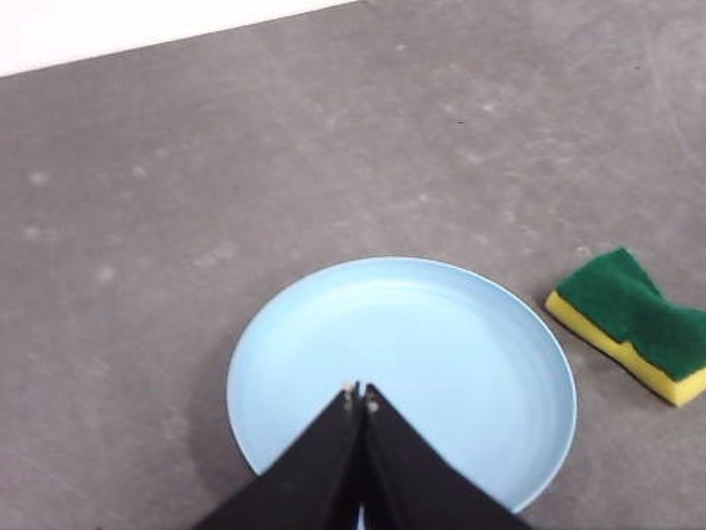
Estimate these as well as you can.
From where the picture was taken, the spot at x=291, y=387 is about 41.3 cm away.
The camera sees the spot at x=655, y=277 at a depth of 49.5 cm.
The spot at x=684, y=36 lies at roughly 79.9 cm from the camera.
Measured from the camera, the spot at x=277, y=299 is 44.0 cm away.
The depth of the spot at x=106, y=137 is 63.2 cm.
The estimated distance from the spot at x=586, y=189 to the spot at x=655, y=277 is 11.3 cm.
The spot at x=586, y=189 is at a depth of 57.7 cm.
